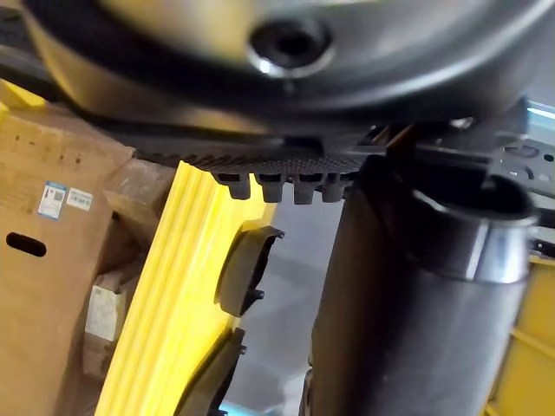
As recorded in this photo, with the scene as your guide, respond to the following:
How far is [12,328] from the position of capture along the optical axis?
0.508 m

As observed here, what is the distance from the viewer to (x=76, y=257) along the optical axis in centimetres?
48.1

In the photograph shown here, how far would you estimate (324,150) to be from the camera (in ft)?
0.209

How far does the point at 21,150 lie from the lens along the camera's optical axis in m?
0.486

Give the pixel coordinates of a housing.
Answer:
(247,269)

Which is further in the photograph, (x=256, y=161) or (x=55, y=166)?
(x=55, y=166)

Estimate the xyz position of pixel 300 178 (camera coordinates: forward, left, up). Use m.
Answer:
(0.109, -0.005, 0.019)

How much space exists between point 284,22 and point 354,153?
0.035 meters

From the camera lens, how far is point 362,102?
0.146ft

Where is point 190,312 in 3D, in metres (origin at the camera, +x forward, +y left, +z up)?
(0.300, 0.111, -0.102)

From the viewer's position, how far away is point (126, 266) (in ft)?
1.641

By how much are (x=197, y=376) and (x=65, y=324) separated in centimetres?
29.1

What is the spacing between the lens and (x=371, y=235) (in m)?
0.050

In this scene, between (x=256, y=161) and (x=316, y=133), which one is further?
(x=256, y=161)

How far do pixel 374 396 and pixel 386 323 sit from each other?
16 millimetres

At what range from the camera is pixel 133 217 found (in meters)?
0.462

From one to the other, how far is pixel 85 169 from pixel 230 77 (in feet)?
1.840

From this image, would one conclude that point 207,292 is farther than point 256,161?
Yes
